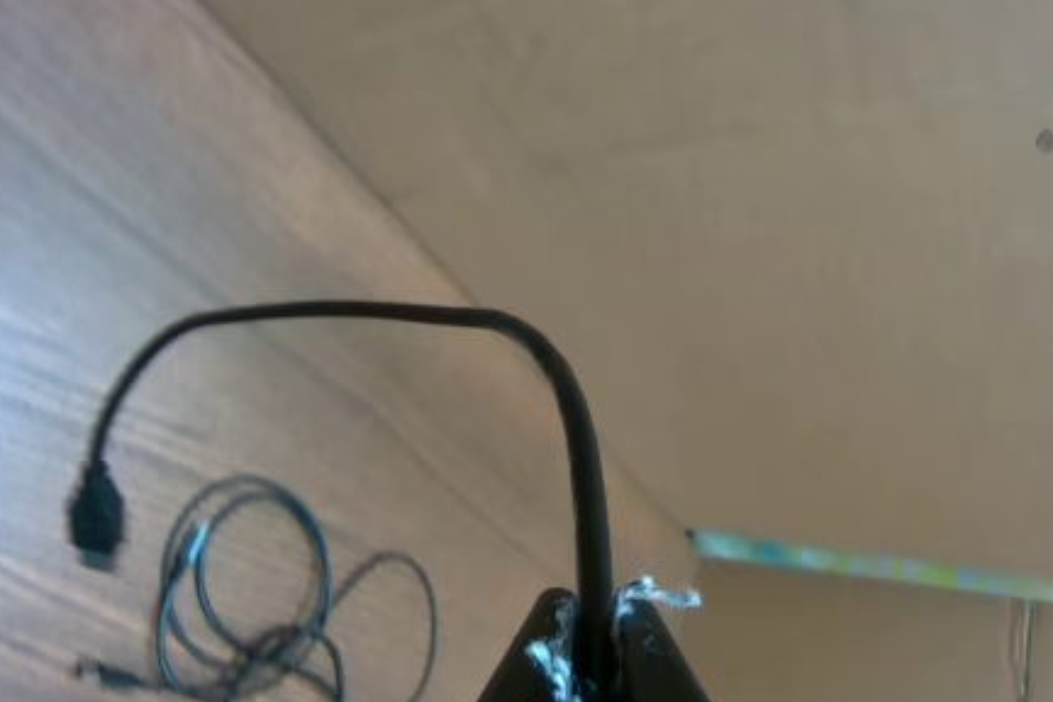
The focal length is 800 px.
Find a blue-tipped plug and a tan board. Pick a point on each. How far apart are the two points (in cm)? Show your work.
Blue-tipped plug: at (101, 500), depth ≈ 50.4 cm
Tan board: at (827, 154), depth ≈ 52.1 cm
Offset in the image plane ≈ 52.1 cm
Depth offset = 52.1 − 50.4 = 1.7 cm
Total distance = √(offset in the image plane² + depth offset²) = √(52.1² + 1.7²) = 52.1 cm
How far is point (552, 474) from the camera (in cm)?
89.7
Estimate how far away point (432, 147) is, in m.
0.63
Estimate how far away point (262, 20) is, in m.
0.57
